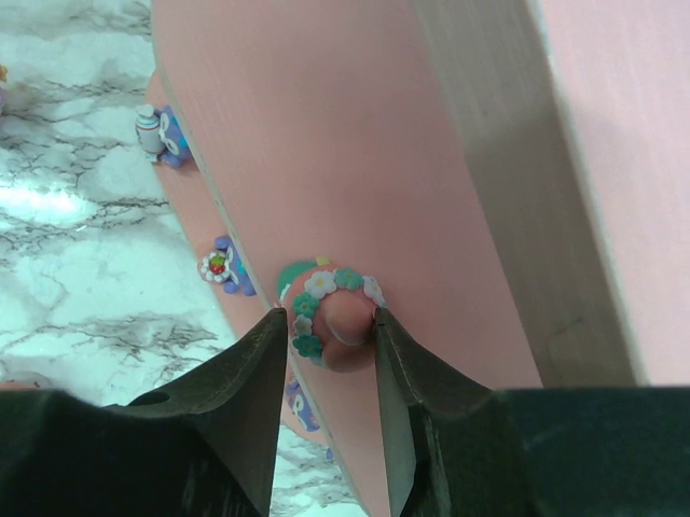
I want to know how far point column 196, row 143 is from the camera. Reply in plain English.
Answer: About 0.19 m from the camera.
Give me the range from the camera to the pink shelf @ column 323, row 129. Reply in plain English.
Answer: Estimated at 0.21 m.
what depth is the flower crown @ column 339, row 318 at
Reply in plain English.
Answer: Estimated at 0.15 m.
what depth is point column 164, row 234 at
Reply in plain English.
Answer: Close to 0.36 m.
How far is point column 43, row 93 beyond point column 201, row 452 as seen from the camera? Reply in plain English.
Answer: Point column 43, row 93 is 0.26 m farther back.
